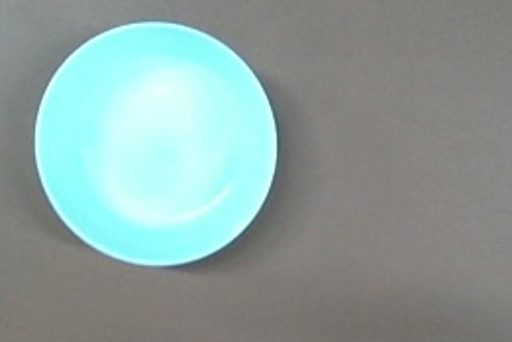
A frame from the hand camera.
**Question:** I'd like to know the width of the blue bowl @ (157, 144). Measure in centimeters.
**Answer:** approximately 12.2cm

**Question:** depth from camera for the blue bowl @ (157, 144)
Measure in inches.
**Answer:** approximately 16.1in

